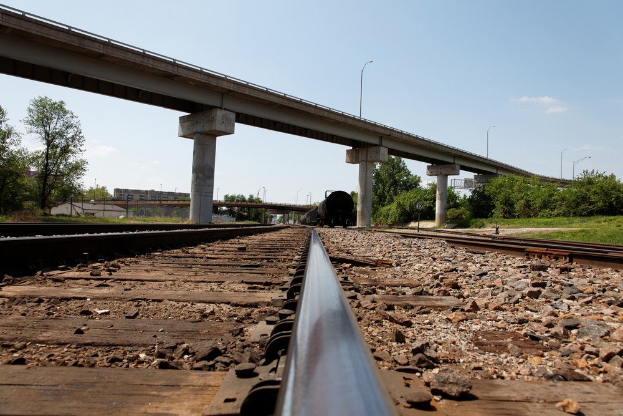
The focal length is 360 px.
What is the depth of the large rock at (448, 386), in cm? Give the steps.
Opposite edges: (431, 377), (472, 386)
True size ≈ 15.8 cm
Apparent size = √((472 - 431)² + (386 - 377)²) = 42 px
Distance = focal length × true size / apparent size = 360 × 15.8 / 42 = 135.4 cm
